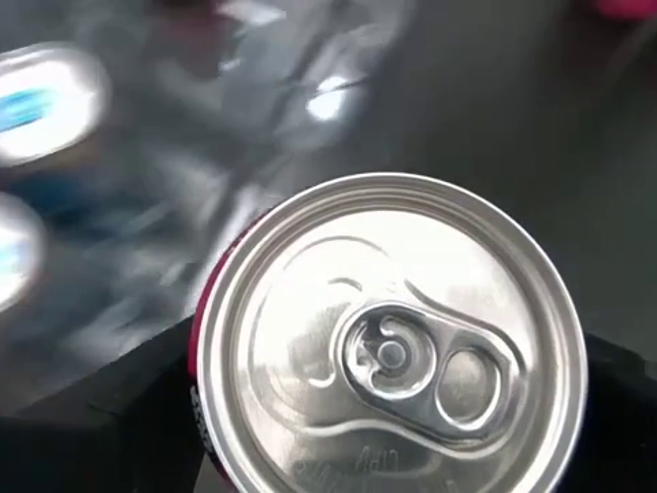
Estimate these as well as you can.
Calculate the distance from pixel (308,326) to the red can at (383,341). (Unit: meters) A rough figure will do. Approx. 0.01m.
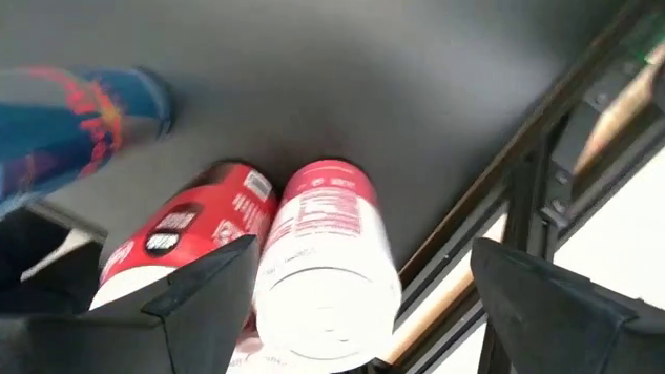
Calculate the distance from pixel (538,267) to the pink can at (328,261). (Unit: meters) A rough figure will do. Approx. 0.07m.
